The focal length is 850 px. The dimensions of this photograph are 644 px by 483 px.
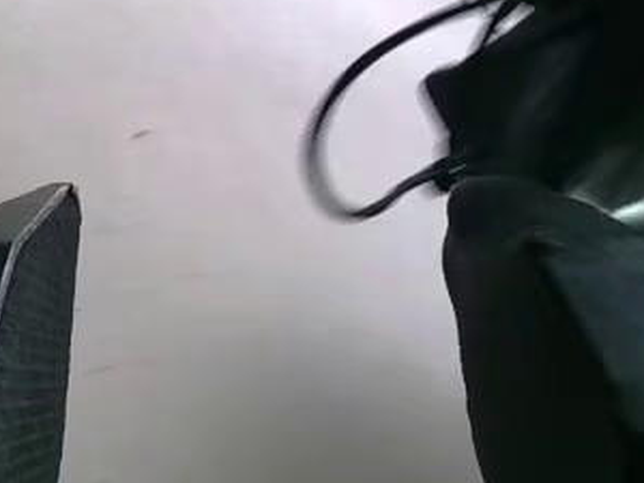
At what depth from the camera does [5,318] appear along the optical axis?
0.068m

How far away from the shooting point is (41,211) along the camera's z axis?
3.22 inches

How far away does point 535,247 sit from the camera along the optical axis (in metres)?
0.077

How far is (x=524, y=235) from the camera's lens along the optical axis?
0.258 ft

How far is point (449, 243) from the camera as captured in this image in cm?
9.4
